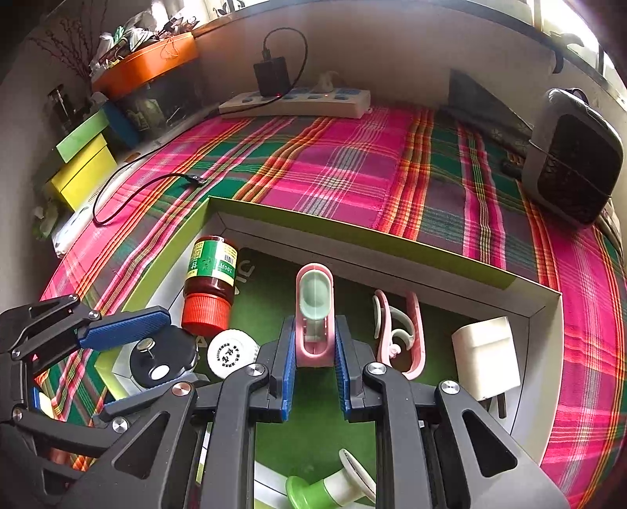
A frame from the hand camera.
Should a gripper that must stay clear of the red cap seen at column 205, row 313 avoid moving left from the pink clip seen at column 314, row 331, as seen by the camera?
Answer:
yes
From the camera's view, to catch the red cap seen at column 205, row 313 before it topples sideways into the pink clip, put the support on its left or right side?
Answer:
right
